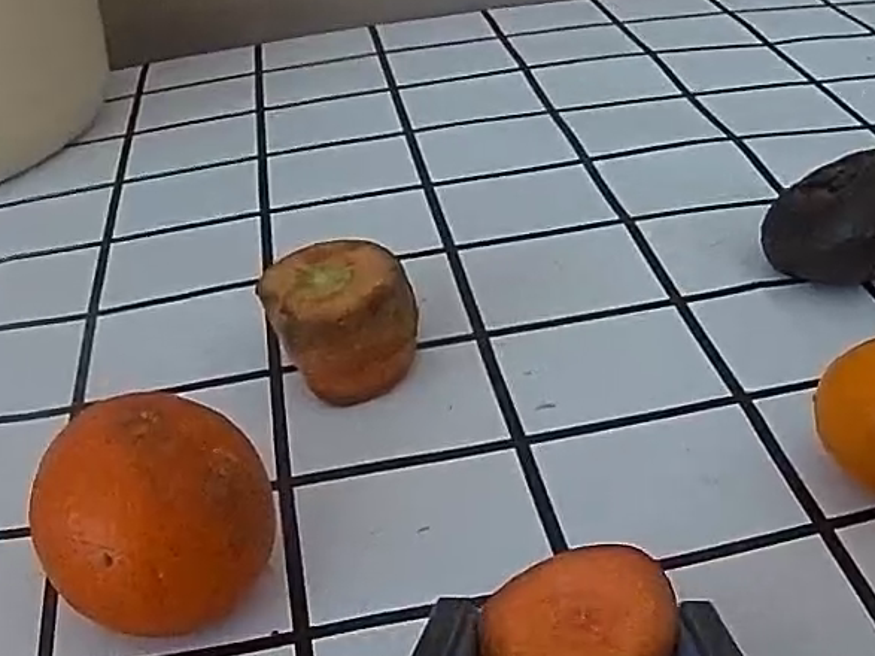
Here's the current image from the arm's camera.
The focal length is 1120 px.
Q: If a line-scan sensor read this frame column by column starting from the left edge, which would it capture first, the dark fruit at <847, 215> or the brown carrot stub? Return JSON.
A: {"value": "the brown carrot stub"}
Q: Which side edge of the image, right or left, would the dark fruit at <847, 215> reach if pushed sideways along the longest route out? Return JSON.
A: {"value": "left"}
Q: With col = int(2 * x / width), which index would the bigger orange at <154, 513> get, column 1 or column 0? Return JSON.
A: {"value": "column 0"}
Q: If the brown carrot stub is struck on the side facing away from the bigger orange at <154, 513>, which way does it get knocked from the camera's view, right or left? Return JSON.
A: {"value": "left"}
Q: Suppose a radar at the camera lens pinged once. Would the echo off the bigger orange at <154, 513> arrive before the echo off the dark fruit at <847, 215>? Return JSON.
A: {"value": "yes"}
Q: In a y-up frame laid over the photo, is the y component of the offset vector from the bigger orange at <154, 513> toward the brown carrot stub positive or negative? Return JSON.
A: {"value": "positive"}
